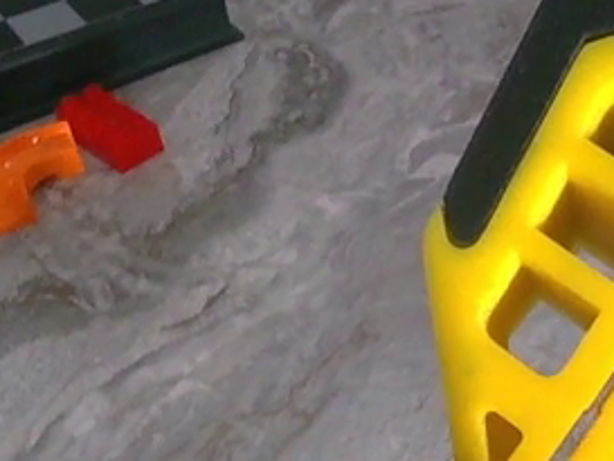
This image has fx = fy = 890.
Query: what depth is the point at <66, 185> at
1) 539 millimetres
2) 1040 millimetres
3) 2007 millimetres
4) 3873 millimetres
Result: 1) 539 millimetres
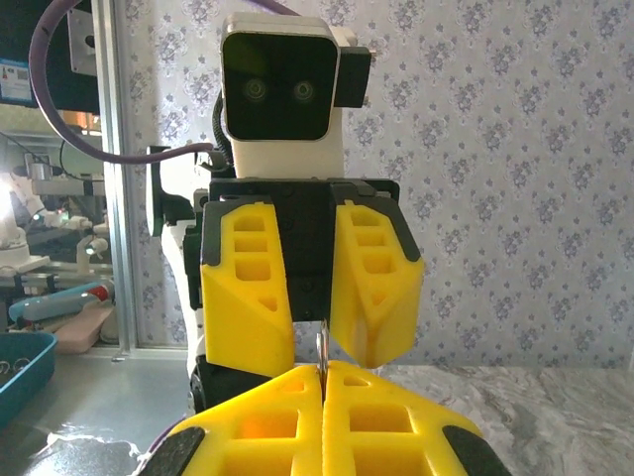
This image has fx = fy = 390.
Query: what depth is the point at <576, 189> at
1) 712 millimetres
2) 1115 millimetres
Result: 1) 712 millimetres
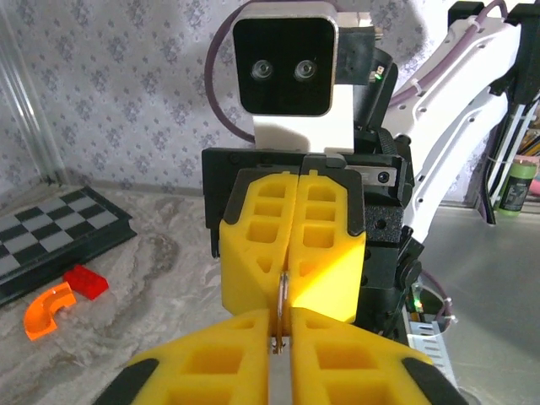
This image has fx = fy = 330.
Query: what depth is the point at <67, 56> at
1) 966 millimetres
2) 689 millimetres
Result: 2) 689 millimetres
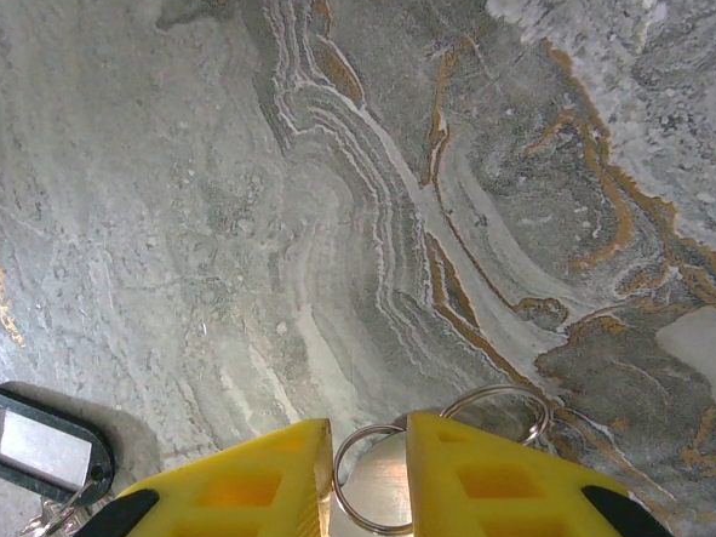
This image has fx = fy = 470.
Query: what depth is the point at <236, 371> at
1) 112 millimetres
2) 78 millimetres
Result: 1) 112 millimetres
